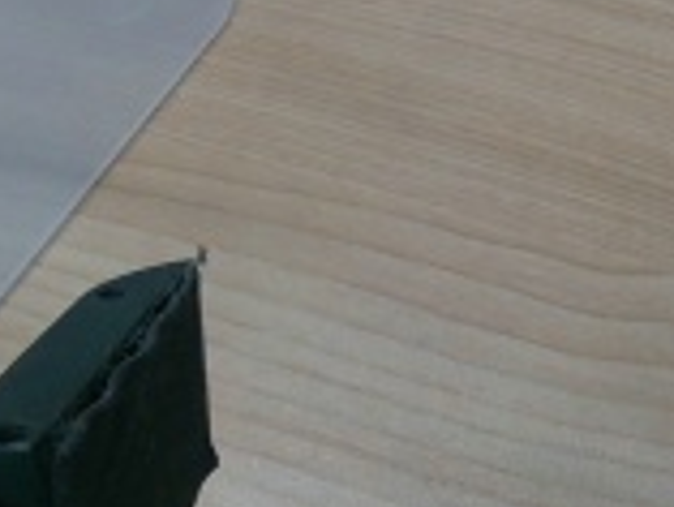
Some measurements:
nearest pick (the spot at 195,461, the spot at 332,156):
the spot at 195,461
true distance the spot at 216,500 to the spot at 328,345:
0.03 meters
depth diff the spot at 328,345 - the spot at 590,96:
-0.03 meters
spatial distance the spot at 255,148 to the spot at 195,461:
0.11 meters
